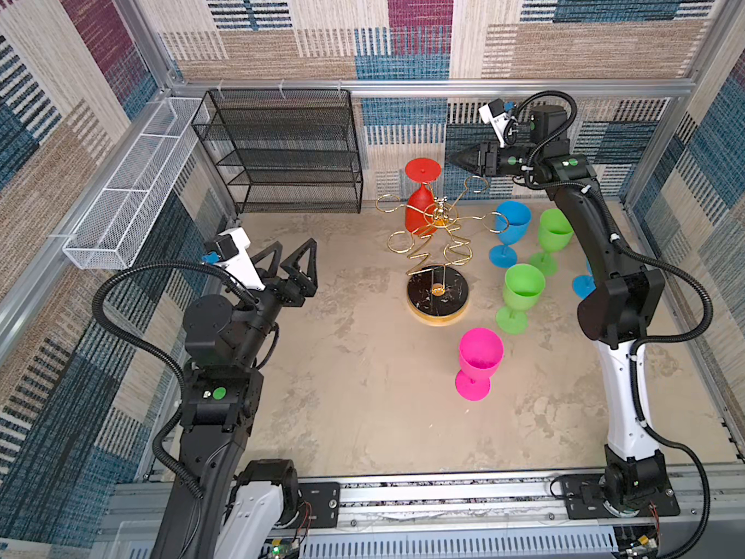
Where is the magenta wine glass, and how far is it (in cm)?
(481, 349), 79.6 cm
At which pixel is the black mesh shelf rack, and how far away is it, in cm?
(291, 149), 111.5 cm
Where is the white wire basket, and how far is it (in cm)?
(115, 230), 72.2 cm
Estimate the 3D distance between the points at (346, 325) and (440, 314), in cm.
22.5
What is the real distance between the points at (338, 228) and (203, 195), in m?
0.371
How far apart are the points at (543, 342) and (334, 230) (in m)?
0.623
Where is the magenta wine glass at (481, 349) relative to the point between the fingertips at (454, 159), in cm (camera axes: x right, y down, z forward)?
4.6, 37.7, -6.0
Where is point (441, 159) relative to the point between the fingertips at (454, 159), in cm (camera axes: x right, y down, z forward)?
-2.4, -0.7, 3.2
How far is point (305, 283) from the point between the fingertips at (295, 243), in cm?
9.7
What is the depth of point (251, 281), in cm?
57.9
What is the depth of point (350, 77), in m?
0.957
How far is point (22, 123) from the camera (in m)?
0.603
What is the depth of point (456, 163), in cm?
82.1
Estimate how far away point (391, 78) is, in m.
0.961
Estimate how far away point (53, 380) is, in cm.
65.0
